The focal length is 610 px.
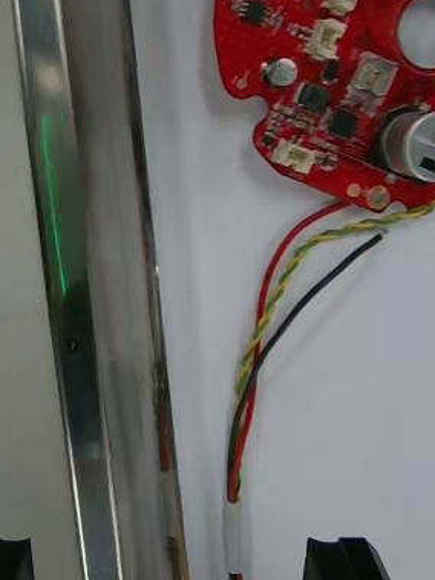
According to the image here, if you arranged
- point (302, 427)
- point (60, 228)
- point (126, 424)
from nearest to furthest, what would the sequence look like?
point (60, 228)
point (126, 424)
point (302, 427)

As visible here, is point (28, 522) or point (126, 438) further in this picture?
point (28, 522)

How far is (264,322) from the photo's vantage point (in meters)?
0.173

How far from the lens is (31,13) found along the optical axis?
0.128 meters

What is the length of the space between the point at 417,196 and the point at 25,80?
4.00 inches

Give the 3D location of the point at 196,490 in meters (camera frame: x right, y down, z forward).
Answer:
(-0.007, 0.061, 0.186)

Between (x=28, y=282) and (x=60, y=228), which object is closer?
(x=60, y=228)

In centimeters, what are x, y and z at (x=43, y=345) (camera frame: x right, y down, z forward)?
(-5.2, 1.6, 17.8)

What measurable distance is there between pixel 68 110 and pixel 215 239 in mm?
54

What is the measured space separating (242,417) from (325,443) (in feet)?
0.084

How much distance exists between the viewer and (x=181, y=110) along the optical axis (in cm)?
15.9

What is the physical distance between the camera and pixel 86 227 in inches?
5.49

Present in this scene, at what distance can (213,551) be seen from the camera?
7.53 inches

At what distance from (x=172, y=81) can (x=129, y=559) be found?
0.128 meters

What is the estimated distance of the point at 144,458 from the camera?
0.557 ft

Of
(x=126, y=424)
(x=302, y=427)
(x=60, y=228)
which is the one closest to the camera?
(x=60, y=228)

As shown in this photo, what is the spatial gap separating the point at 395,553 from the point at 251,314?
87 millimetres

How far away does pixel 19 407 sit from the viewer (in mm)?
183

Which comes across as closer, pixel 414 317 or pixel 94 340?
pixel 94 340

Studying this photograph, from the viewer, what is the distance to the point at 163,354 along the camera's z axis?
17.5 cm

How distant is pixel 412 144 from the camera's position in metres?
0.139

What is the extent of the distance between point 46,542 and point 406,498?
0.113 metres

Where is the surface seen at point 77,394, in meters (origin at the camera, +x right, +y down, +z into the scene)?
(-0.035, 0.026, 0.148)
